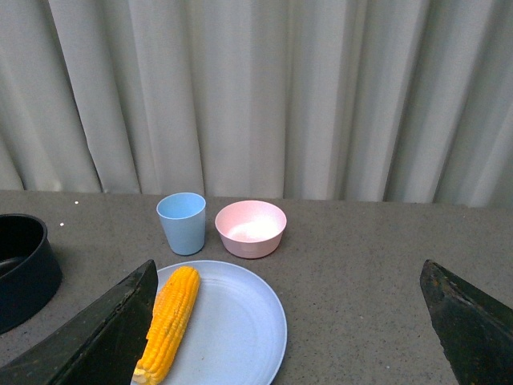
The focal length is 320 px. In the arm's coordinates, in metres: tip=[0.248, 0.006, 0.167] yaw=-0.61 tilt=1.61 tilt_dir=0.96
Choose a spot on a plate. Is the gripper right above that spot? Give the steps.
Plate: pixel (240, 329)
Going straight down, the gripper lands: below the image
Error right in the image ≈ -0.037 m
Error up in the image ≈ 0.199 m
Image right, in the arm's axes = (cos(yaw), sin(yaw)) = (cos(-0.61), sin(-0.61)) = (0.820, -0.573)
Image up, in the arm's axes = (-sin(yaw), cos(yaw)) = (0.573, 0.820)
Move = error right × image right + error up × image up = -0.037 × (0.820, -0.573) + 0.199 × (0.573, 0.820) = (0.084, 0.184) m
Target = tip + move = (0.248, 0.006) + (0.084, 0.184) = (0.332, 0.190) m
Distance to move = √(0.084² + 0.184²) = 0.202 m
Lined up (within 0.02 m)? 0.202 ≥ 0.02, so no
